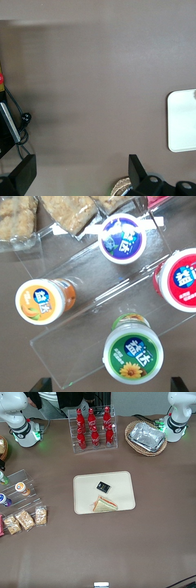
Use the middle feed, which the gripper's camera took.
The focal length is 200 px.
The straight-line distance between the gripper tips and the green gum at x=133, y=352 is 3 centimeters.
